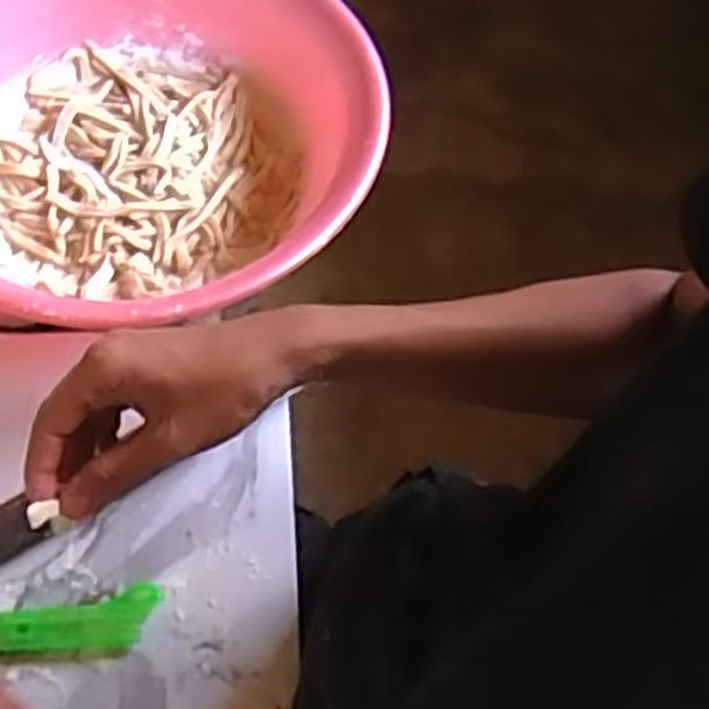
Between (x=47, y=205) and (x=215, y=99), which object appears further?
(x=215, y=99)

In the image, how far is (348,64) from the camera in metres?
0.792

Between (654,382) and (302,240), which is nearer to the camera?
(654,382)

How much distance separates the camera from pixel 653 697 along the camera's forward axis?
30.1cm

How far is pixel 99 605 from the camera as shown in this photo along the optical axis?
635 mm

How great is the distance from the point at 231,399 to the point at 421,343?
0.329ft

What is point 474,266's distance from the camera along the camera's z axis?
1915mm

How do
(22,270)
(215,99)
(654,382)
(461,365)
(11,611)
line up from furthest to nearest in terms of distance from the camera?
1. (215,99)
2. (22,270)
3. (11,611)
4. (461,365)
5. (654,382)

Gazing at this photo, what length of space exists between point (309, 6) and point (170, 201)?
23.8 cm

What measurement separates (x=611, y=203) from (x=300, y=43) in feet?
4.478

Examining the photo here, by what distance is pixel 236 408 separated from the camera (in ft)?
1.442

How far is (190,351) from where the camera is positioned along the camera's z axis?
1.443 feet

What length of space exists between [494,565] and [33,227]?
0.511 meters

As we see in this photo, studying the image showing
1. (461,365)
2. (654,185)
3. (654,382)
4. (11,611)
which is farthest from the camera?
(654,185)

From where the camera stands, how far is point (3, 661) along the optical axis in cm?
61.2

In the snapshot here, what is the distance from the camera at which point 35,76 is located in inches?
32.51

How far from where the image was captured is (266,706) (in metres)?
0.634

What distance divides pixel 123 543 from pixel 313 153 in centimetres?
36.5

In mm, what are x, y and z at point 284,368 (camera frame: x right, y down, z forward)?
(-35, 5, 443)

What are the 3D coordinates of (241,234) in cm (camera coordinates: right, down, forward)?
(-10.0, -10.7, 78.9)

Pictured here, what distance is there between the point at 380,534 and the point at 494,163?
1574 millimetres

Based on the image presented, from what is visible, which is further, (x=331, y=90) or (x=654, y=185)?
(x=654, y=185)

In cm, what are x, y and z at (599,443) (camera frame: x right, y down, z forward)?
(9.6, 3.2, 38.8)
